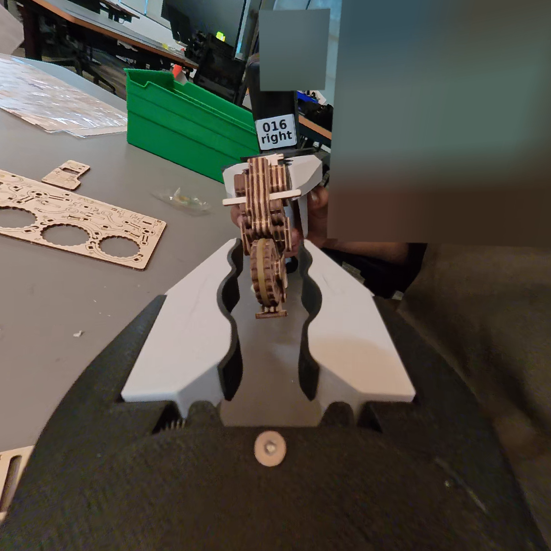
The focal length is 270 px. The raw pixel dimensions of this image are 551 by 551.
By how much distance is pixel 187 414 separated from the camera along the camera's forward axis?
6.6 centimetres

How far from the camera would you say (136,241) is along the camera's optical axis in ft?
0.856

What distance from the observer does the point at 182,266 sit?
26.6cm

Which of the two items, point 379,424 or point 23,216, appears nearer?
point 379,424

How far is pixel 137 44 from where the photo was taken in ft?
6.353

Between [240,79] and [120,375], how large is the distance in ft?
11.610

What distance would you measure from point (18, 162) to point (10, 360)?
245 millimetres

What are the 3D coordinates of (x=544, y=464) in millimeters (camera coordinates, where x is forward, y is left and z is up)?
(130, -127, -89)

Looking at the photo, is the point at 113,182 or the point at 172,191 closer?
the point at 113,182

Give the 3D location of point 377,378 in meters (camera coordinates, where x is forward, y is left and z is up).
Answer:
(0.068, -0.026, -0.026)

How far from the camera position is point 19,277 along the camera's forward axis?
0.186 metres

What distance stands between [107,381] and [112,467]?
0.023m

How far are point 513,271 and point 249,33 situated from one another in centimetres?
128.1

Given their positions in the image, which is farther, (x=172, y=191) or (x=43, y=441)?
(x=172, y=191)

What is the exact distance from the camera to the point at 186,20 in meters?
2.844

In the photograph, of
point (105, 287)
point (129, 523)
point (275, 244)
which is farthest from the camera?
point (105, 287)

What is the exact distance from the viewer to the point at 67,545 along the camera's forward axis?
1.60 inches

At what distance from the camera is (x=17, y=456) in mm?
123

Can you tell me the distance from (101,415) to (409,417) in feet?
0.223

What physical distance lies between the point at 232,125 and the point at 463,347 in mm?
410

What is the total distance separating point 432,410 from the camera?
0.202ft

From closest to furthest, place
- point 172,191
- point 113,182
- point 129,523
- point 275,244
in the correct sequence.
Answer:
1. point 129,523
2. point 275,244
3. point 113,182
4. point 172,191

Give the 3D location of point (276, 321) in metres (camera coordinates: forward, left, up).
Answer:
(0.263, -0.001, -0.044)
